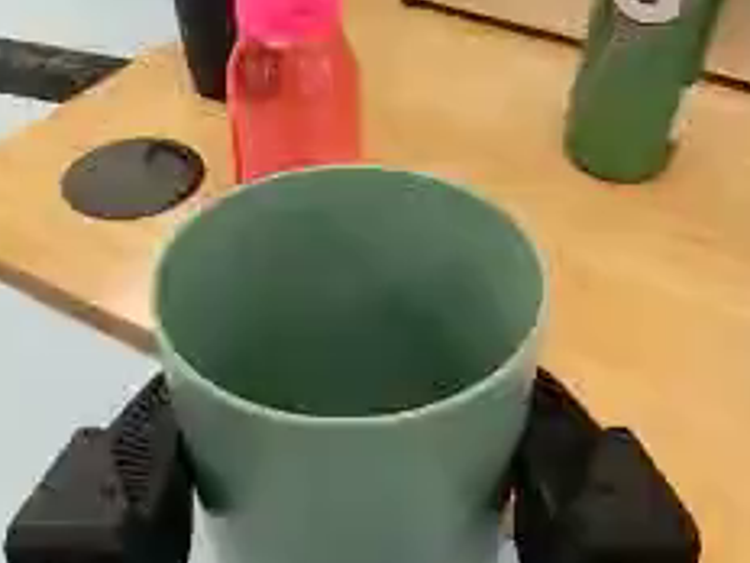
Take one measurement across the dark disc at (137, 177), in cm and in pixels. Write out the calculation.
Actual span ~ 8.7 cm
Opposite edges: (64, 192), (200, 165)
Apparent span = sqrt((200 - 64)**2 + (192 - 165)**2) = 139 px
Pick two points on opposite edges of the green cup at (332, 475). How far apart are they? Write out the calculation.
Actual span ~ 6.2 cm
Opposite edges: (188, 448), (499, 508)
Apparent span = sqrt((499 - 188)**2 + (508 - 448)**2) = 317 px
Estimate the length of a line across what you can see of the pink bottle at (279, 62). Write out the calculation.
Actual span ~ 5.9 cm
Opposite edges: (226, 67), (352, 57)
Apparent span = sqrt((352 - 226)**2 + (67 - 57)**2) = 126 px
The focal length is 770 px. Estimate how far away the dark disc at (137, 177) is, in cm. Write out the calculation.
Distance = focal length * actual span / apparent span = 770 * 8.7 / 139 = 48.2 cm
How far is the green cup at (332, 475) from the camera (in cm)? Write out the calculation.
Distance = focal length * actual span / apparent span = 770 * 6.2 / 317 = 15.1 cm
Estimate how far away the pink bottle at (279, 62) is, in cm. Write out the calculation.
Distance = focal length * actual span / apparent span = 770 * 5.9 / 126 = 36.1 cm
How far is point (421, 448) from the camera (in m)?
0.129
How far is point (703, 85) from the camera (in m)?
0.596
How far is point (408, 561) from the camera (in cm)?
14.8
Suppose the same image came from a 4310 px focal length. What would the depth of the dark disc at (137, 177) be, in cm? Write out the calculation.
Distance = focal length * actual span / apparent span = 4310 * 8.7 / 139 = 269.8 cm
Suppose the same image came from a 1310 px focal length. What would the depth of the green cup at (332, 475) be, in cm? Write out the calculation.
Distance = focal length * actual span / apparent span = 1310 * 6.2 / 317 = 25.6 cm
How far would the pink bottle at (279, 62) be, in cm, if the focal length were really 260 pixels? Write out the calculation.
Distance = focal length * actual span / apparent span = 260 * 5.9 / 126 = 12.2 cm
